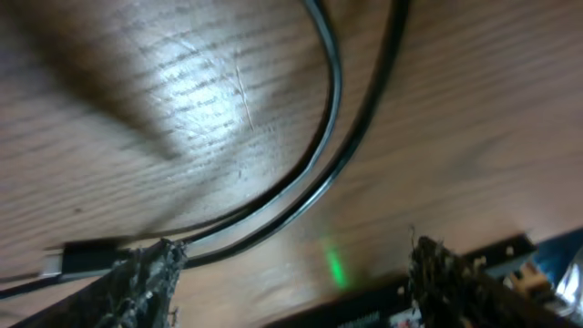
The point at x=155, y=228 lies at roughly 133 mm from the camera.
From the viewpoint of this photo, the point at x=26, y=261 is 125 mm away.
Measured from the camera, the point at x=161, y=19 is 74 mm away.
Out of the point at x=468, y=126 and the point at x=567, y=179, the one further from the camera is the point at x=567, y=179.
Looking through the camera, the point at x=118, y=282 is about 71 mm away.
The distance from the camera to the point at x=431, y=298 is 75 mm.
